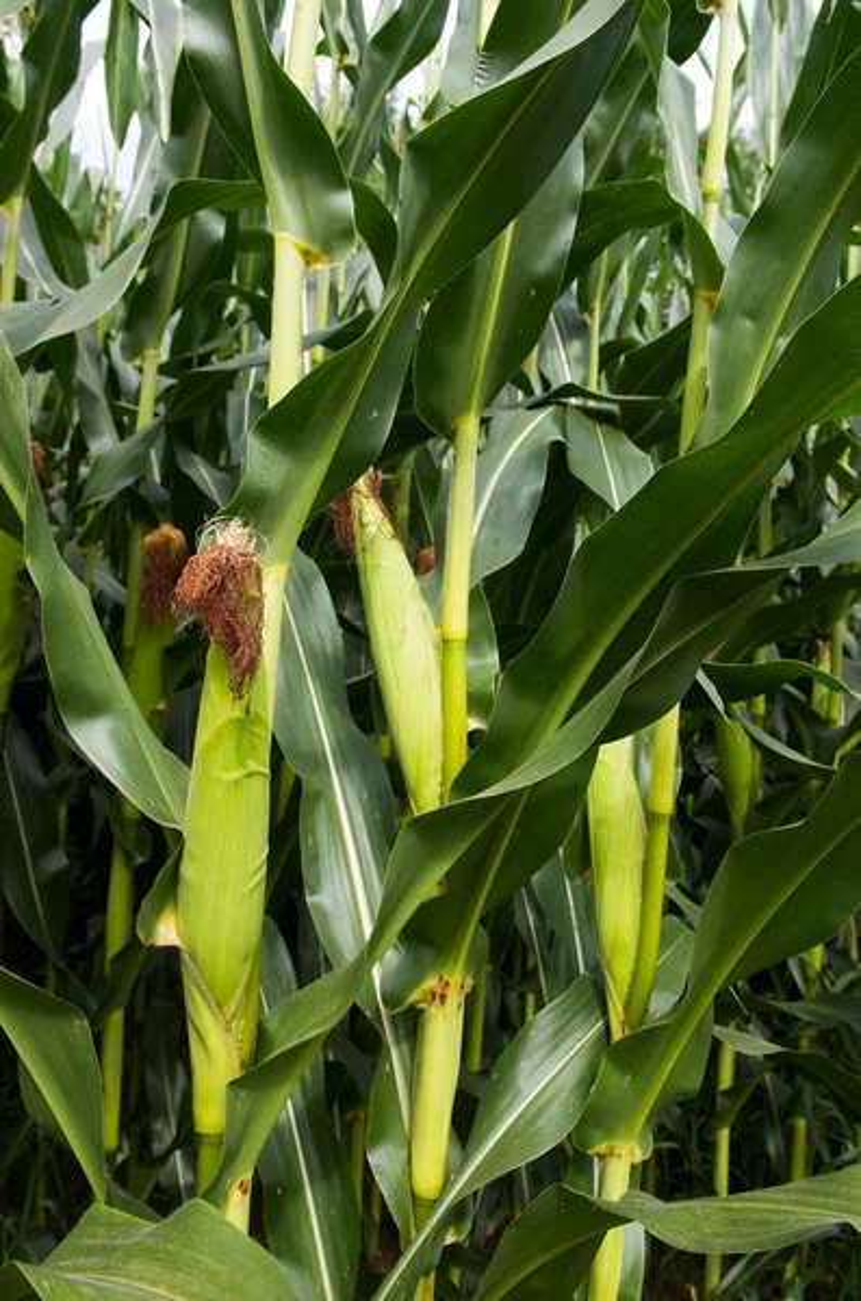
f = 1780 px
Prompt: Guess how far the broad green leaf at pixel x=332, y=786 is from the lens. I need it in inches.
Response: 43.5

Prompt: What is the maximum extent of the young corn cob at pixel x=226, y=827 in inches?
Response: 14.7

